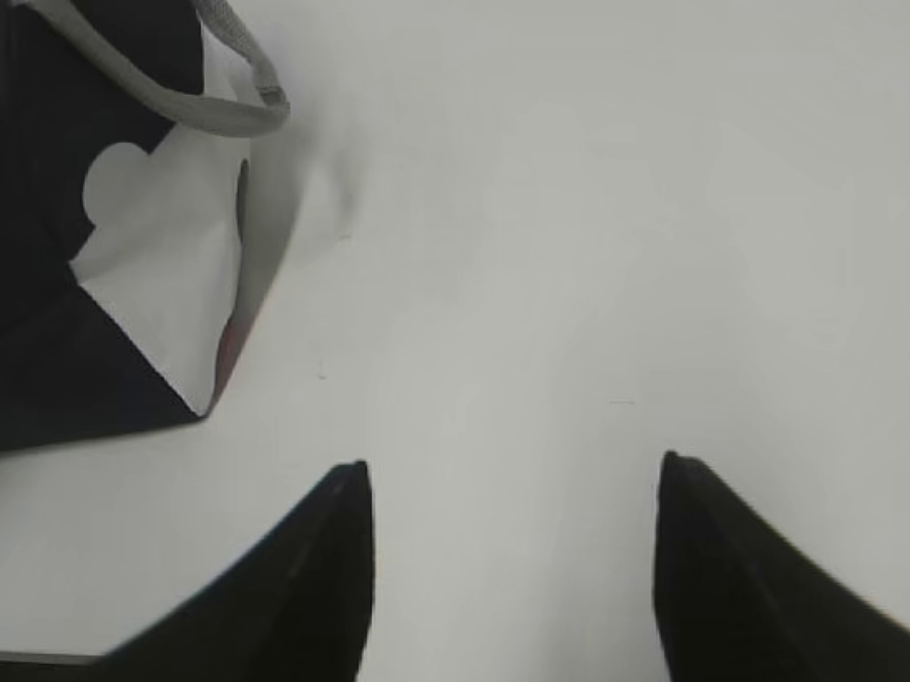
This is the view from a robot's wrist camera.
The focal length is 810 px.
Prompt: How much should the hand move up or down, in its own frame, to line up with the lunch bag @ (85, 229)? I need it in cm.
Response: down by 2.4

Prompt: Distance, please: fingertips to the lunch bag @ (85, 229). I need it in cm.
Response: 29.8

